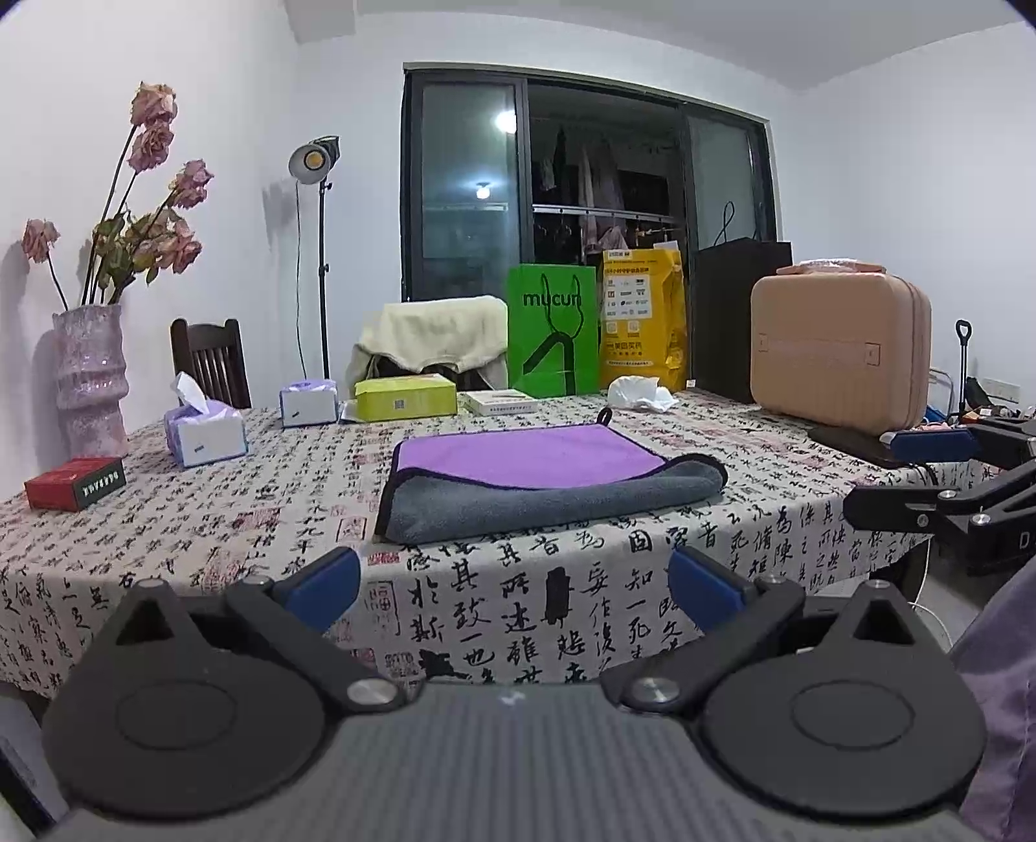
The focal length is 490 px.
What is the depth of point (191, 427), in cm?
52.3
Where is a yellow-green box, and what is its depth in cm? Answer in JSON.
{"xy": [405, 397], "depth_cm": 80.0}
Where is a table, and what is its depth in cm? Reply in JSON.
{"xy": [195, 519], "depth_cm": 37.1}
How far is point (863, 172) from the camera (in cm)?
230.2
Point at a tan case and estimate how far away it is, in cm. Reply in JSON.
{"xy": [842, 353], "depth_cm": 58.4}
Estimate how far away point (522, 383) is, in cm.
98.1
